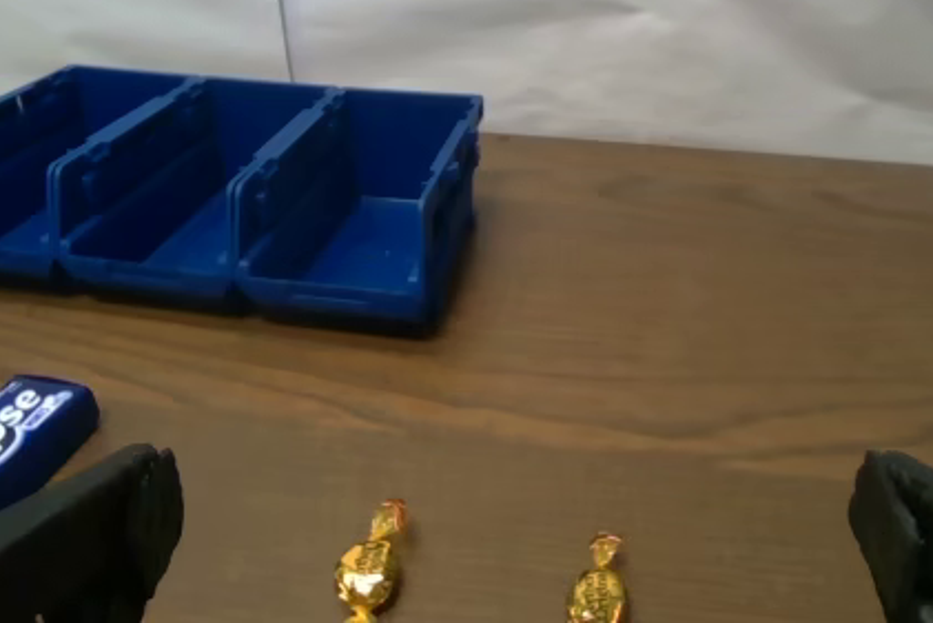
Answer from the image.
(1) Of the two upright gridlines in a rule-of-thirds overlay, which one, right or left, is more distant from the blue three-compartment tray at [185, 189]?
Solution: right
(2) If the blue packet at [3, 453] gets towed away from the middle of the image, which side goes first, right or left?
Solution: left
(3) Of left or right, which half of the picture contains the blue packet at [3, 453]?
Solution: left
